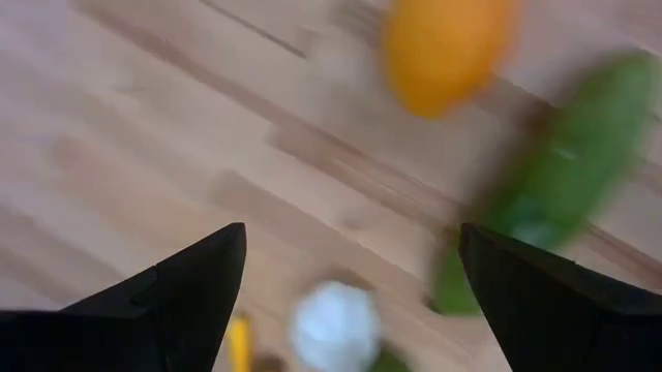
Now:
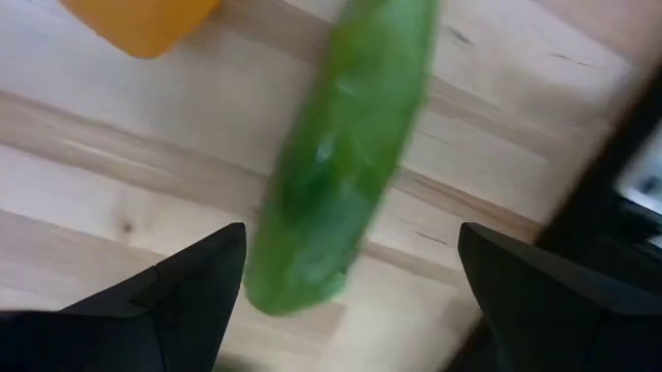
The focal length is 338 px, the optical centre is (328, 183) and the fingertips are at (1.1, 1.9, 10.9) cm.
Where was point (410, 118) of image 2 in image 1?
[612, 184]
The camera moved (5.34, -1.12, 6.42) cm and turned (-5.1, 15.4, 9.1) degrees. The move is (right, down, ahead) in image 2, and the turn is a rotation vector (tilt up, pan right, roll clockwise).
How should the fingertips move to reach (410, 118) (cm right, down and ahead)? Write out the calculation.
In image 1: (612, 184)
Lens distortion: too large to triangulate
Depth ≈ 12.7 cm
Right of the camera = (x - centre x) × depth / focal length = (410 - 328) × 12.7 / 338 = 3.1 cm
Down from the camera = (y - centre y) × depth / focal length = (118 - 183) × 12.7 / 338 = -2.4 cm
Offset = (right, down, depth) - fingertips = (3.1, -2.4, 12.7) - (1.1, 1.9, 10.9) = (2.0, -4.3, 1.8) cm
Would closing now pinch that exact spot? no
